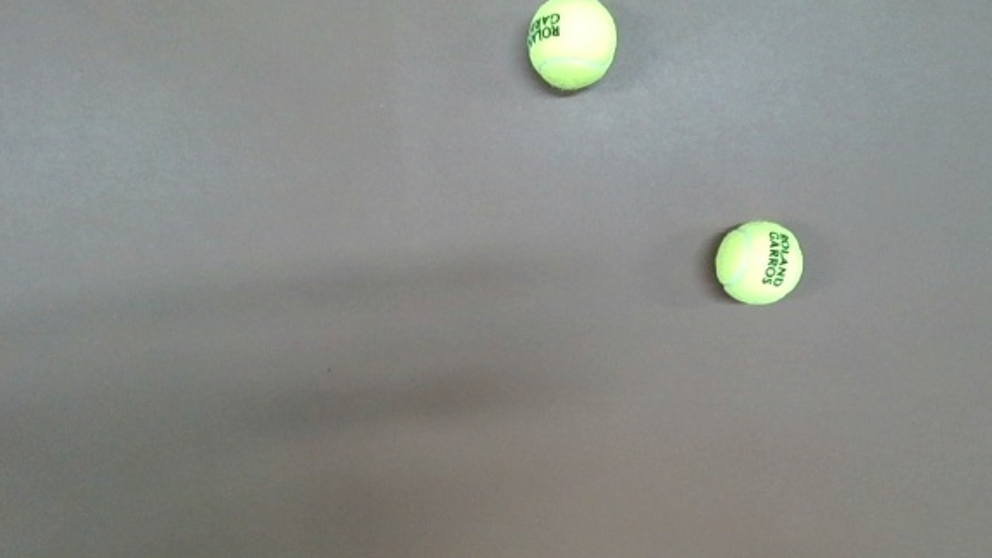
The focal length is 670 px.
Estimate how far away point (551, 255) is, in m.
0.58
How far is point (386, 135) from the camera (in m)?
0.56
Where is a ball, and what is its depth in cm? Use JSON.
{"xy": [572, 30], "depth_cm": 48.0}
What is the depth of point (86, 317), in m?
0.60
